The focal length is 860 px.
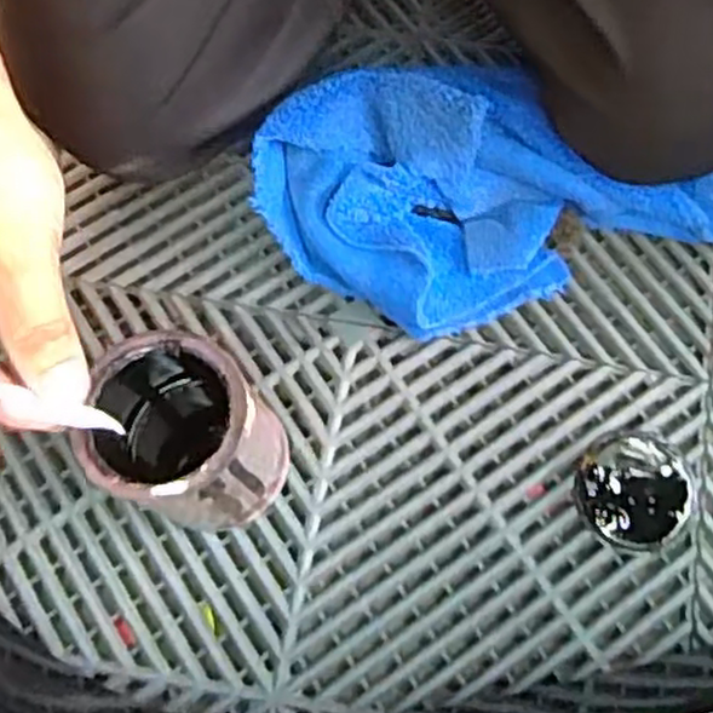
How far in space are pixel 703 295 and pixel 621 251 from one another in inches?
2.11

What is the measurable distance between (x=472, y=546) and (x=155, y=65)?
0.288 metres

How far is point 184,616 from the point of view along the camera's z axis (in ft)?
1.488

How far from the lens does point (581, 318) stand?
481mm

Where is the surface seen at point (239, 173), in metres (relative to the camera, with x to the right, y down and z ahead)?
(-0.070, -0.111, 0.531)

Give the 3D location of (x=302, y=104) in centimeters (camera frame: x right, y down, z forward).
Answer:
(-2.8, -13.2, 45.5)

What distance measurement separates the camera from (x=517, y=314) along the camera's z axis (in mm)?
480

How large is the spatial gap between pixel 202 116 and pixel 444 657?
0.303 m

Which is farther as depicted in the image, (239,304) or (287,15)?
(239,304)

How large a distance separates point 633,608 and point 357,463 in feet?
0.532

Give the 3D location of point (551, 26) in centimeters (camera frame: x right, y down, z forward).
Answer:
(10.3, -17.4, 44.4)

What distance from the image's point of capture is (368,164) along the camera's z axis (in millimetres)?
466

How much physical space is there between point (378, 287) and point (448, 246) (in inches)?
2.01

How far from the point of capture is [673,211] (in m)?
0.464

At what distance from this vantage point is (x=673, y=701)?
43.0 centimetres

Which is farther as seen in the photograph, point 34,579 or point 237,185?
point 237,185

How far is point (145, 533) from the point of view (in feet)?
1.531

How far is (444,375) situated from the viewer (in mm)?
479

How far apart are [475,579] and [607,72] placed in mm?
267

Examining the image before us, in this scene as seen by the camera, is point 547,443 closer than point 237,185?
Yes

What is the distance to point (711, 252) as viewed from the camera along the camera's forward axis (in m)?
0.486
